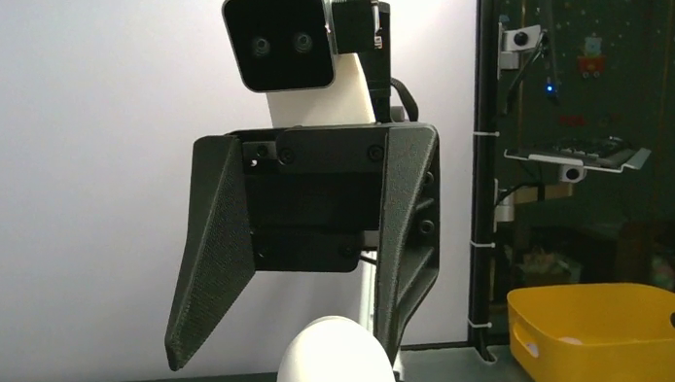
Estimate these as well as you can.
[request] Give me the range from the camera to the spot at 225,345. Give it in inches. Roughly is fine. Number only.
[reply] 31
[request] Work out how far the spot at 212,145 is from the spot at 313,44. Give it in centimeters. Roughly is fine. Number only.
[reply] 6
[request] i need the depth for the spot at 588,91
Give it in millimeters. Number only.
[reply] 2526
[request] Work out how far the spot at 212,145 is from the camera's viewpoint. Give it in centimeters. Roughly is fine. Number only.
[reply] 18
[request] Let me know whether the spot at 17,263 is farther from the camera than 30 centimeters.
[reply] yep
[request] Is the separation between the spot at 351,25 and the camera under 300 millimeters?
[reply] yep
